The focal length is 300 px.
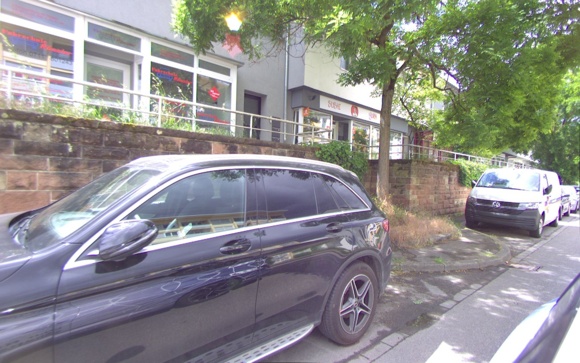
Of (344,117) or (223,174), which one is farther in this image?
(344,117)

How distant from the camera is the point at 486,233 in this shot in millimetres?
7736

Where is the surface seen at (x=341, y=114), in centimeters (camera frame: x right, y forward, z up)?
(237, 1290, 262)

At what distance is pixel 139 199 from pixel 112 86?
2.87m

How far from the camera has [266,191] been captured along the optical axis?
2206mm

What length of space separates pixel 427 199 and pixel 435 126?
2455 millimetres

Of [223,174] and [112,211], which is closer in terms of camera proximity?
[223,174]

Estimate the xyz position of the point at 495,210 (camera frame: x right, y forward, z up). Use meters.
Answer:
(6.06, 8.69, -0.89)

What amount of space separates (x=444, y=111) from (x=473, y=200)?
2869 mm

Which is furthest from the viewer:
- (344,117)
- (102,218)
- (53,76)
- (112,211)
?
(344,117)

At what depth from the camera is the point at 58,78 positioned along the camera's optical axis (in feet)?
11.5

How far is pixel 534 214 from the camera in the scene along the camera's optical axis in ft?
26.8

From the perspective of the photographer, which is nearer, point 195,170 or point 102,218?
point 195,170

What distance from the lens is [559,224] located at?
10716mm

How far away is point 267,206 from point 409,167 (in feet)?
22.1

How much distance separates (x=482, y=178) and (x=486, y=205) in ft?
4.51

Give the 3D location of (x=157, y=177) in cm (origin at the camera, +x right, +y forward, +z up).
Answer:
(-79, 185, 0)

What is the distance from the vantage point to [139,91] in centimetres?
410

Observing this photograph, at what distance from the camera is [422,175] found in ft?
30.7

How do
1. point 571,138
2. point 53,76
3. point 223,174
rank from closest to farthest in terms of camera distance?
1. point 223,174
2. point 53,76
3. point 571,138

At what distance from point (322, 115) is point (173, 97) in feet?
31.5

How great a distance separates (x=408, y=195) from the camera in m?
9.04

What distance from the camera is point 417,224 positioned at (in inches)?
250
